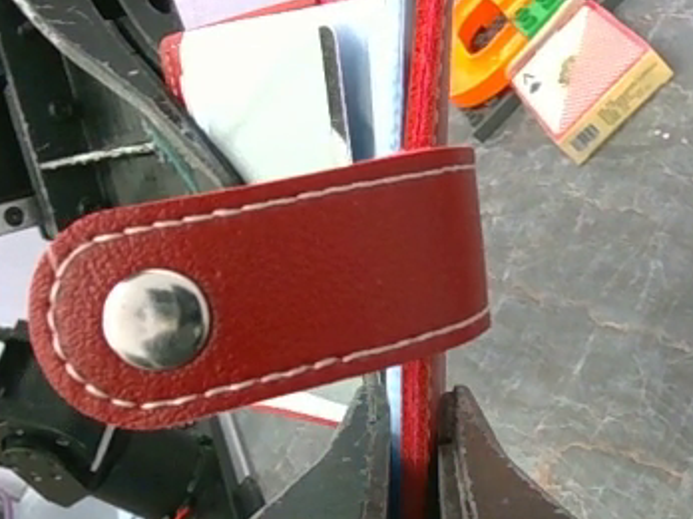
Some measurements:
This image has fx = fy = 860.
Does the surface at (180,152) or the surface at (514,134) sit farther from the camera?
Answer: The surface at (514,134).
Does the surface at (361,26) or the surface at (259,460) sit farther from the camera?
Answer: The surface at (259,460).
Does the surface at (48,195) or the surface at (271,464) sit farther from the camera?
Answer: The surface at (271,464).
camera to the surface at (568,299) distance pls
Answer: Approx. 39.0 cm.
